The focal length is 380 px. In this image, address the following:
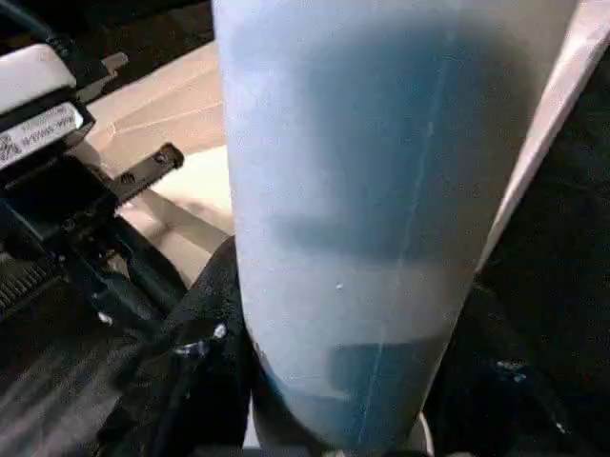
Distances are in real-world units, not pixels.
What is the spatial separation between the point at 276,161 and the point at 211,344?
0.035 meters

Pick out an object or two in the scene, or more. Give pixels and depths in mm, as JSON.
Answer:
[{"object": "leg", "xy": [380, 218], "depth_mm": 50}]

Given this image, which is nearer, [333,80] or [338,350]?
[333,80]

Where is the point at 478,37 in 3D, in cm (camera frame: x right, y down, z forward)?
(1.9, -2.1, 4.0)

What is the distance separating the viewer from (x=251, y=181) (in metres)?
0.055

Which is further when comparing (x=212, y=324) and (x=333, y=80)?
(x=212, y=324)

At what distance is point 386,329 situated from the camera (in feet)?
0.200

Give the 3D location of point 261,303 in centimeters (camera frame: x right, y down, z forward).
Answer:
(-0.7, 1.2, 6.5)

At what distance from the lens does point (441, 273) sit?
5.7 cm

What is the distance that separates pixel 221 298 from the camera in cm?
7.6

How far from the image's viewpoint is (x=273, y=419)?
0.258 feet

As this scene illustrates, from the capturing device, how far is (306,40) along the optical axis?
0.135 ft

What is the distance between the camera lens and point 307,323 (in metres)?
0.062

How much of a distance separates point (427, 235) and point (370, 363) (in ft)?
0.085

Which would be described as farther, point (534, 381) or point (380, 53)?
point (534, 381)

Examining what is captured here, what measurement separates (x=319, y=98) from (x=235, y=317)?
1.78 inches

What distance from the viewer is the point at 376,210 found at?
0.163 feet

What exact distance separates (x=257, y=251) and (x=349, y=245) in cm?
1.6
